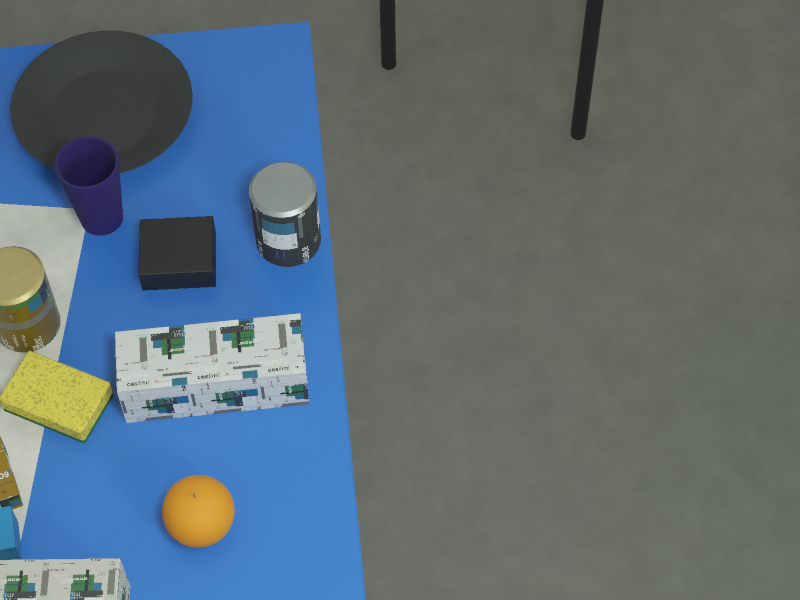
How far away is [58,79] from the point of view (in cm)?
215.8

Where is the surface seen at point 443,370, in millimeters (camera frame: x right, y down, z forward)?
(73, 118, 2995)

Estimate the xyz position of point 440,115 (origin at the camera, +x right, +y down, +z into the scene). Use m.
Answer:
(0.074, -0.337, 3.266)

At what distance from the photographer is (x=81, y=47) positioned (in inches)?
85.48

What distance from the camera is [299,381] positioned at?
1.891 m

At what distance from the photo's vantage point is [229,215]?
6.774 ft

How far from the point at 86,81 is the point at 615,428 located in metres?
1.167

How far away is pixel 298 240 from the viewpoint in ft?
6.499

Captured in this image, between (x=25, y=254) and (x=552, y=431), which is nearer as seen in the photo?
(x=25, y=254)

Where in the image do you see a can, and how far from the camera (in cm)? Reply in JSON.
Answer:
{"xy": [25, 302], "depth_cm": 188.8}

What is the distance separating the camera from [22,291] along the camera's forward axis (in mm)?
1885

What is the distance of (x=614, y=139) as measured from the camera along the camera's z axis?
127.34 inches

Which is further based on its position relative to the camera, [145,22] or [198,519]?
[145,22]

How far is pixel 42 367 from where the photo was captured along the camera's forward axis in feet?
6.338

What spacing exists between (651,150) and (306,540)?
1.560 m

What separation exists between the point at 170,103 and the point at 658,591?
1.168 meters

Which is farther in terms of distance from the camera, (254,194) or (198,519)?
(254,194)

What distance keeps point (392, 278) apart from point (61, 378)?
1221 mm
